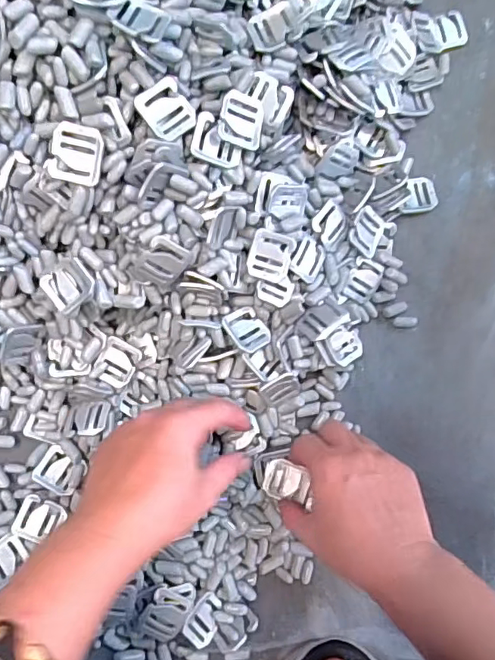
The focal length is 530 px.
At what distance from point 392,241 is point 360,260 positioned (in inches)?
1.38

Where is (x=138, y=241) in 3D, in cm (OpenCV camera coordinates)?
(-7.2, -5.9, 35.3)

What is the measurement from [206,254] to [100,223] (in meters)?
0.074

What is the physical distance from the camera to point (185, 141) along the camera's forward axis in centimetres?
35.0

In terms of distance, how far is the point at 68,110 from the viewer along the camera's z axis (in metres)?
0.325

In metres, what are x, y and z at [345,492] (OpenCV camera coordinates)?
(0.061, 0.101, 0.330)

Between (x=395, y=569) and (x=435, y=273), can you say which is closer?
(x=395, y=569)

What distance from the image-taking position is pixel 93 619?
0.862ft

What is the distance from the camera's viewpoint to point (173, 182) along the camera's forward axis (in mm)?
342

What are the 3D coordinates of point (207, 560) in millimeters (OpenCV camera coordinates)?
(-30, 174, 401)

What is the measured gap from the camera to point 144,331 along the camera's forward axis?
40.6cm

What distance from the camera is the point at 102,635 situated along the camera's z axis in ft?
1.300

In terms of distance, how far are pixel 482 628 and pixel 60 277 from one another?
1.073 feet

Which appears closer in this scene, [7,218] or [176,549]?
[7,218]

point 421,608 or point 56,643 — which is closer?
point 56,643

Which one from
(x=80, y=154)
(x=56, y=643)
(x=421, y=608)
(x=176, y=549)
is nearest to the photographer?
(x=56, y=643)

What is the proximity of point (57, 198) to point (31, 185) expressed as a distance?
0.057 feet

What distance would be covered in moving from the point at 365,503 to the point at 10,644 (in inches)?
7.96

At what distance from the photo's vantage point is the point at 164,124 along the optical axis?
341mm

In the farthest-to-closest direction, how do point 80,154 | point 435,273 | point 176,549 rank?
point 435,273
point 176,549
point 80,154

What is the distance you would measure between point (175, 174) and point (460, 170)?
24.4cm

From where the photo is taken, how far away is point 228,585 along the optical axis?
0.401m

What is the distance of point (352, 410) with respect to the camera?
17.00 inches
